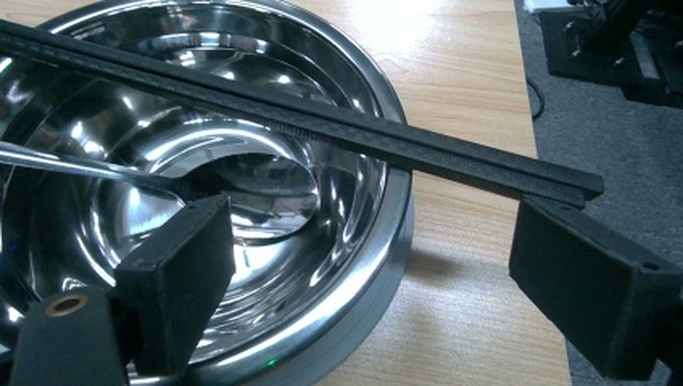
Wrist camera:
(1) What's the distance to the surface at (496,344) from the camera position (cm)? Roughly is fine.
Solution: ~13 cm
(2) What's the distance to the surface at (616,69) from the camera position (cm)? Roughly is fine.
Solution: ~111 cm
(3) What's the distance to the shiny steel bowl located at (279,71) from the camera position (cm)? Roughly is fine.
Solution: ~14 cm
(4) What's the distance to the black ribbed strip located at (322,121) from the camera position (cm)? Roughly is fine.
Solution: ~9 cm
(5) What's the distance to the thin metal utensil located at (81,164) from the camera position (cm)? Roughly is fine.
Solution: ~11 cm
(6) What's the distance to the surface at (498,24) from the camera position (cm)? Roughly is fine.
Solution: ~21 cm
